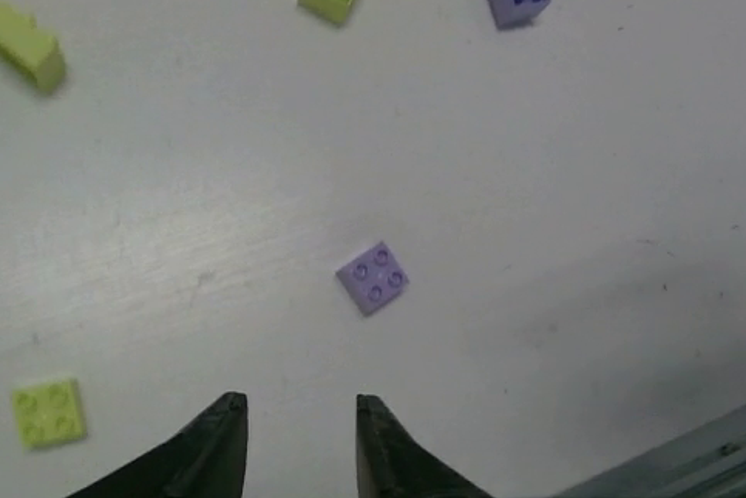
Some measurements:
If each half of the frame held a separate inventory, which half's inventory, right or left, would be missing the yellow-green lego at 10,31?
right
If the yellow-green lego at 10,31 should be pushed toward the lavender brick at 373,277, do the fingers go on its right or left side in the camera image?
left
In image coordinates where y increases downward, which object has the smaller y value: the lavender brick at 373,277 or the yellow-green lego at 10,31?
the yellow-green lego
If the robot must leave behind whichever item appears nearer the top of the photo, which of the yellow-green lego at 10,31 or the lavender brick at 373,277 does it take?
the lavender brick
